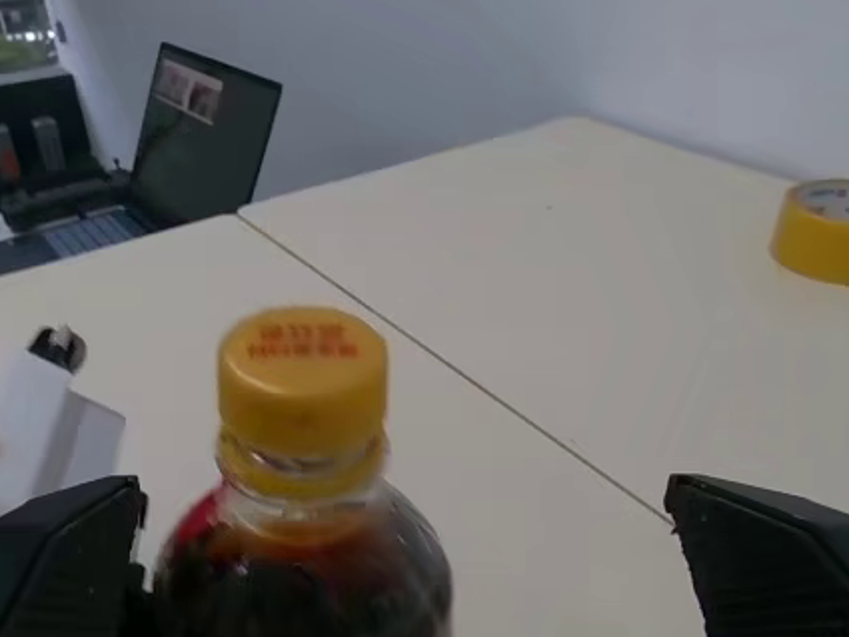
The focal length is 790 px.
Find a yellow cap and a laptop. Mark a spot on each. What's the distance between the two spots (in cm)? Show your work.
Yellow cap: at (304, 366), depth: about 12.9 cm
Laptop: at (210, 110), depth: about 96.8 cm
Difference across the image: about 40.6 cm
Depth difference = 96.8 - 12.9 = 83.9 cm
Distance = sqrt(difference across the image^2 + depth difference^2) = sqrt(40.6^2 + 83.9^2) = 93.2 cm
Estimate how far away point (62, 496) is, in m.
0.090
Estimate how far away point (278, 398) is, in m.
0.124
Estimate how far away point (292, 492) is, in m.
0.136
